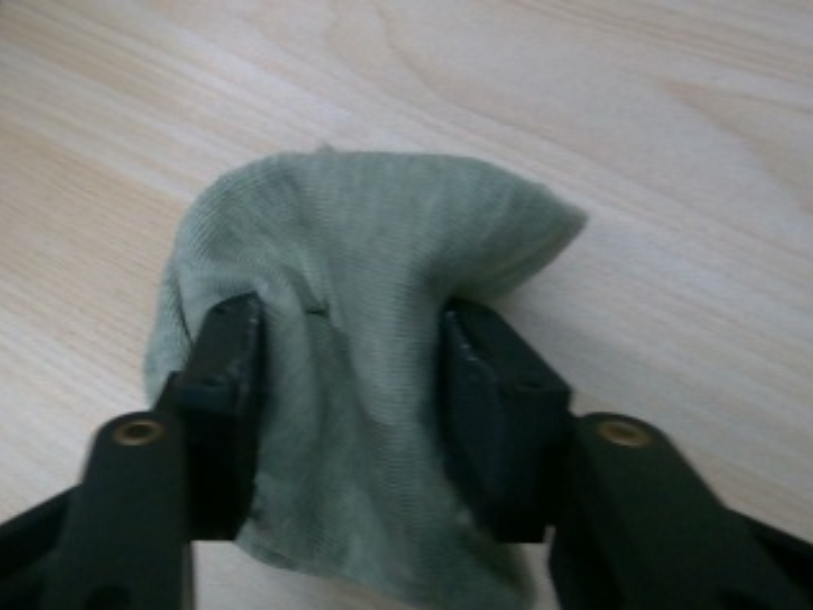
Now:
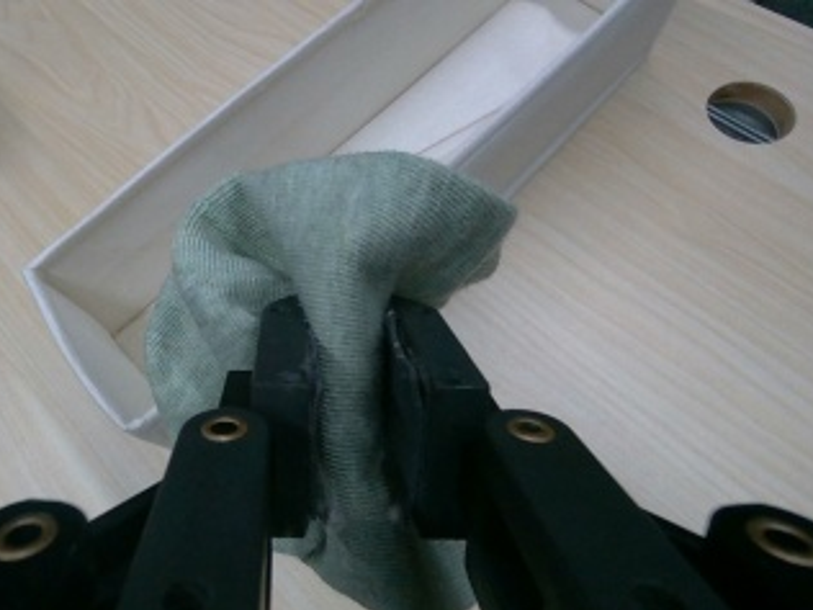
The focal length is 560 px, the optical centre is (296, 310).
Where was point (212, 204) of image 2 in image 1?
moved
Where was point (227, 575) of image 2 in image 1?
on the gripper
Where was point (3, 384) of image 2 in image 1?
out of view
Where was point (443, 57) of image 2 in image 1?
out of view
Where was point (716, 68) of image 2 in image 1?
out of view
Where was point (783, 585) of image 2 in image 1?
on the gripper
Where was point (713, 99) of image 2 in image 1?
out of view
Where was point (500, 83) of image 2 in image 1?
out of view
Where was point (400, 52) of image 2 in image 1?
out of view
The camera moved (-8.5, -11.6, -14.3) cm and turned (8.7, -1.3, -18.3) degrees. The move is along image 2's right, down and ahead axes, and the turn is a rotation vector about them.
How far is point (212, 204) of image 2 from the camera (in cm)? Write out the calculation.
Same point in image 1: it moved, so can't triangulate
Estimated depth ≈ 10.9 cm
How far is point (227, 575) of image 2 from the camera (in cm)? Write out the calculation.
Same point in image 1: it moves with the camera, so can't triangulate
Estimated depth ≈ 5.0 cm
